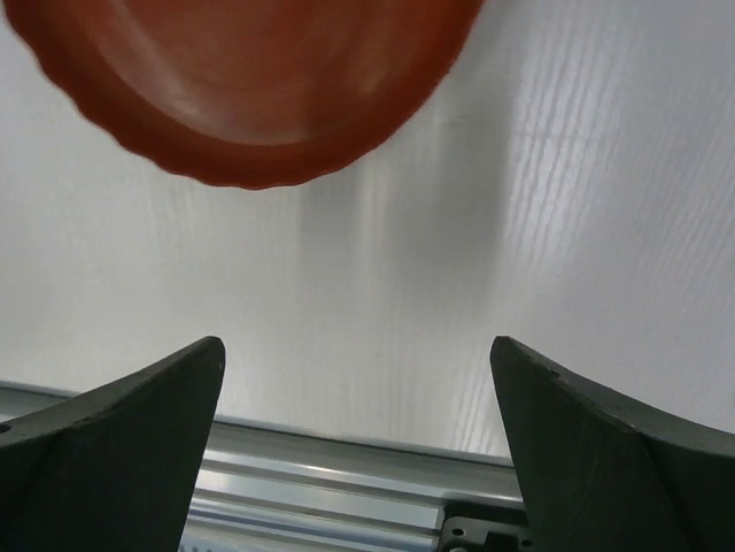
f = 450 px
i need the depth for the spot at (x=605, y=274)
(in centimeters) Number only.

18.7

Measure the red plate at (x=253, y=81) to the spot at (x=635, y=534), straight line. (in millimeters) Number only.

176

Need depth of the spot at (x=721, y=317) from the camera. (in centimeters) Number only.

19.0

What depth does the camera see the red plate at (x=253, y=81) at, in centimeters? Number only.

17.0

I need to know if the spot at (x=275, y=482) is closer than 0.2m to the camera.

no

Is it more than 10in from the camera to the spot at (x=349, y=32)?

no

